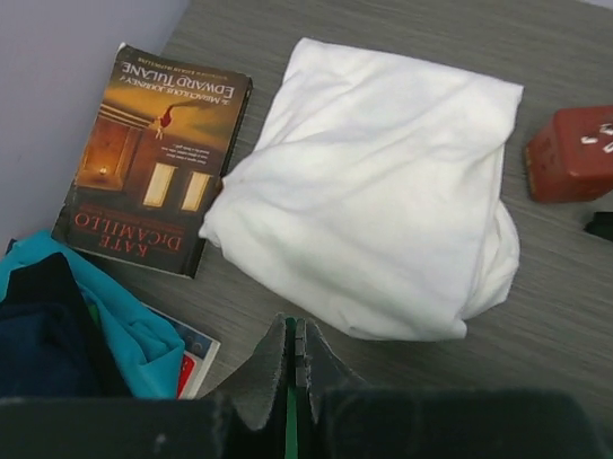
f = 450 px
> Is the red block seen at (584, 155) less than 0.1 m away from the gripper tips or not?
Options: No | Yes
No
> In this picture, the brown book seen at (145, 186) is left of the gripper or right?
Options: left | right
left
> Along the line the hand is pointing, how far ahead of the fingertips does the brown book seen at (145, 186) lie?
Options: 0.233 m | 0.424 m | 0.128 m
0.233 m
